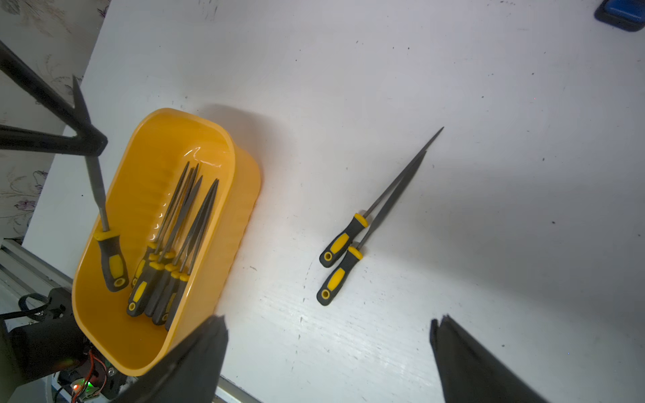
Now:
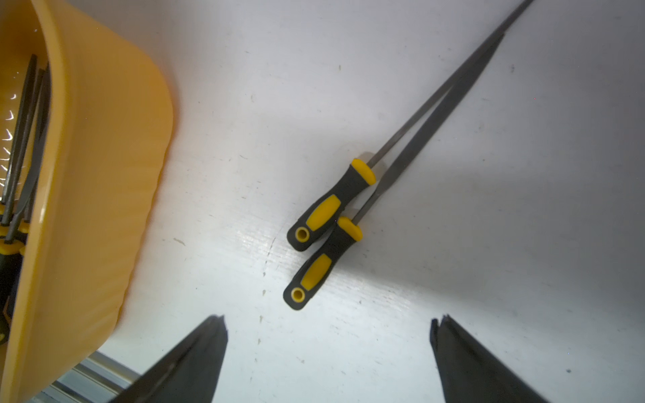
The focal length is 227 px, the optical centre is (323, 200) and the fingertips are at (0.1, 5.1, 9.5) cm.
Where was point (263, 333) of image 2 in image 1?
[302, 331]
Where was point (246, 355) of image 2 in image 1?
[290, 348]
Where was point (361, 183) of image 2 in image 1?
[360, 227]
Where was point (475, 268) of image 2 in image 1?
[432, 276]
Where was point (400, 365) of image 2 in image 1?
[393, 349]
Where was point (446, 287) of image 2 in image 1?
[417, 290]
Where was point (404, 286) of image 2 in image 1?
[391, 290]
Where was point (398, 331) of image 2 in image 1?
[390, 323]
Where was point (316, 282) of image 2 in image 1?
[336, 285]
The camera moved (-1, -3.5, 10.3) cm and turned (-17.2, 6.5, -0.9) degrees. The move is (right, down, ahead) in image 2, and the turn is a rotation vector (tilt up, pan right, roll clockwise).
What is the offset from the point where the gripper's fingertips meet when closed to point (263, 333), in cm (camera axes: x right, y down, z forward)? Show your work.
Same point in image 1: (302, 331)
Lens distortion: small
With the camera's turn undone = (302, 331) rotated by (17.2, -6.5, 0.9) degrees = (278, 252)
Disparity in y = 252 - 333 = -81 px
Pixels from centre = 252 - 200 = 52 px
Depth = (focal length * move down - pixels from centre * move ahead) / disparity = (227 * (-3.5) - 52 * 10.3) / (-81) = (-794.5 - 535.6) / (-81) = -1330.1 / (-81) = 16.4 cm
Right of the camera ~ -4.3 cm
Down from the camera ~ 9.1 cm
From the fingertips = (right, down, depth) - fingertips = (-4.3, 9.1, 16.4) - (0.1, 5.1, 9.5) = (-4.4, 4.0, 6.9) cm
Between the fingers? no
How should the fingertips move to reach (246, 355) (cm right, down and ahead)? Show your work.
Same point in image 1: (290, 348)
Lens distortion: small
With the camera's turn undone = (290, 348) rotated by (17.2, -6.5, 0.9) degrees = (268, 266)
Disparity in y = 266 - 355 = -89 px
Pixels from centre = 266 - 200 = 66 px
Depth = (focal length * move down - pixels from centre * move ahead) / disparity = (227 * (-3.5) - 66 * 10.3) / (-89) = (-794.5 - 679.8) / (-89) = -1474.3 / (-89) = 16.6 cm
Right of the camera ~ -5.6 cm
Down from the camera ~ 10.7 cm
From the fingertips = (right, down, depth) - fingertips = (-5.6, 10.7, 16.6) - (0.1, 5.1, 9.5) = (-5.7, 5.6, 7.1) cm
Between the fingers? no
